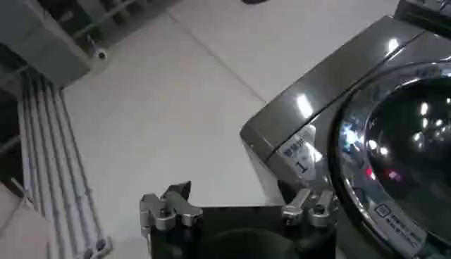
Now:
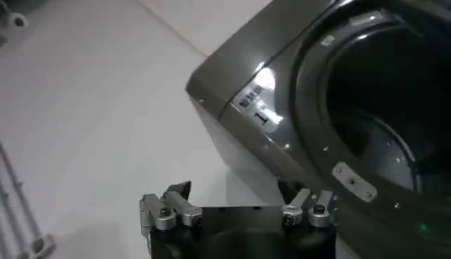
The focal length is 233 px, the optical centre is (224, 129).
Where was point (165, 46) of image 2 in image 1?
[217, 80]
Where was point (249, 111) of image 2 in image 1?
[292, 160]
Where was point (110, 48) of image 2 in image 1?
[170, 79]
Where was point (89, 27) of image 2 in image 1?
[154, 60]
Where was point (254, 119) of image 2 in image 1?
[295, 167]
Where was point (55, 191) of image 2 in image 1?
[116, 200]
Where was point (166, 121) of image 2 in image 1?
[213, 148]
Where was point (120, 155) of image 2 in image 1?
[172, 175]
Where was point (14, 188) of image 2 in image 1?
[86, 193]
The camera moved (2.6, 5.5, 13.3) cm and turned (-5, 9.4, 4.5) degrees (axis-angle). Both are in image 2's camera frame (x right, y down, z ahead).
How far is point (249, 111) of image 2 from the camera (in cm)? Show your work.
In image 1: (292, 160)
Lens distortion: small
Without the rotation = (292, 160) rotated by (5, -9.4, -4.5) degrees = (253, 135)
Shift in y = 135 − 111 = 24 px
Pixels from centre = 135 − 129 = 6 px
Depth = (focal length × move down − pixels from centre × move ahead) ÷ shift = (233 × 5.5 − 6 × 13.3) ÷ 24 = (1281.5 − 79.8) ÷ 24 = 1201.7 ÷ 24 = 50.1 cm
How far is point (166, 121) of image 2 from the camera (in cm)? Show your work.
In image 1: (213, 148)
Lens distortion: small
Without the rotation = (213, 148) rotated by (5, -9.4, -4.5) degrees = (175, 130)
Shift in x = 175 − 166 = 9 px, too small to triangulate
Estimated depth ≈ 136.5 cm
